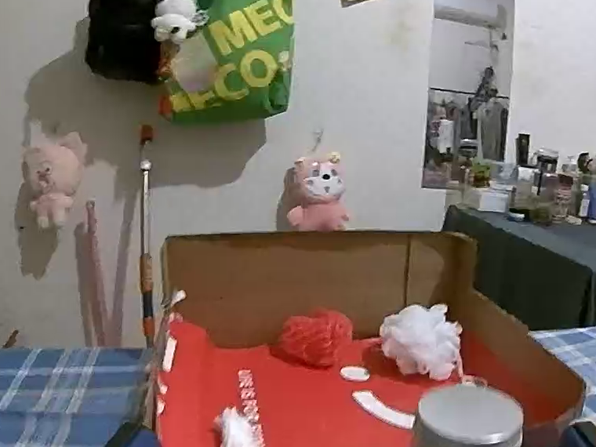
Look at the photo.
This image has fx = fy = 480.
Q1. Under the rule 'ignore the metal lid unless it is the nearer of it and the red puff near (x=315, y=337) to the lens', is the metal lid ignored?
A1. No

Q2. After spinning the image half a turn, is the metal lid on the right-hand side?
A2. No

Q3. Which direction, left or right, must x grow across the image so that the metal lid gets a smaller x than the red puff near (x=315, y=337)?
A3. Left

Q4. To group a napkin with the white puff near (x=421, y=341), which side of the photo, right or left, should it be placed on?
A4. Right

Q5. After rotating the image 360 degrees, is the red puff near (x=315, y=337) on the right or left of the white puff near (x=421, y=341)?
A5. Left

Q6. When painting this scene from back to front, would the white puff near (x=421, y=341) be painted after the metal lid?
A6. No

